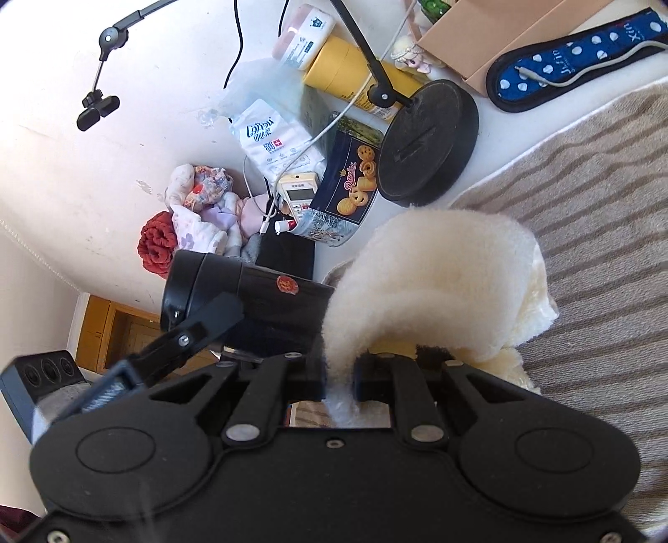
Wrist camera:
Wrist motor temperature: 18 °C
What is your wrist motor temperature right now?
18 °C
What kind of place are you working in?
An indoor room
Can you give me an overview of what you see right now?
I see a cluttered surface, turned sideways in my view, with striped fabric on the right and a fluffy cream-colored piece of material at my gripper. Nearby are a black cylinder, a round black base, packages, a yellow container and a heap of soft fabrics. A pale wall and a wooden door or cabinet are in the background.
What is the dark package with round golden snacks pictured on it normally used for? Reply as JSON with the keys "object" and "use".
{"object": "dark snack package", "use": "holding and storing snacks to eat"}
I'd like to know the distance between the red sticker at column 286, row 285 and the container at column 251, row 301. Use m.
That's roughly 0.024 meters.
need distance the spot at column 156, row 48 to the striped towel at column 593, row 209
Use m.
0.630 meters
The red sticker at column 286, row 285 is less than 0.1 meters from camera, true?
Nope.
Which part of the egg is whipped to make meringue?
The egg white
